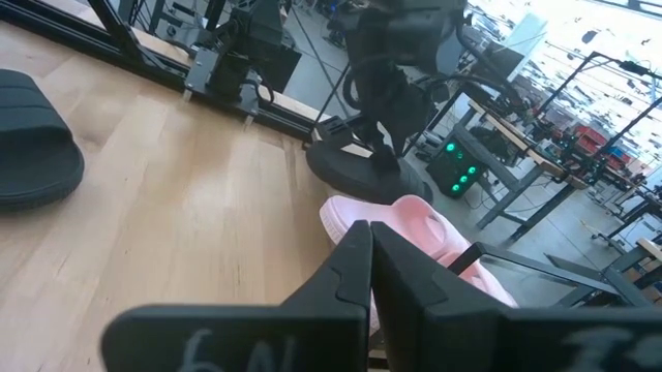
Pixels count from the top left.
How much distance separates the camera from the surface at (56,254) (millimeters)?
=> 260mm
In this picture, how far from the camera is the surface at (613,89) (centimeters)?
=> 353.6cm
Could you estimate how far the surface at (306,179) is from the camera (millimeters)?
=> 552mm
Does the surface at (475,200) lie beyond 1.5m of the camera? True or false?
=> true
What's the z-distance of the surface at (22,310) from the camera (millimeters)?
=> 223mm
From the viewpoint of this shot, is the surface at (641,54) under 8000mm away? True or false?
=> true
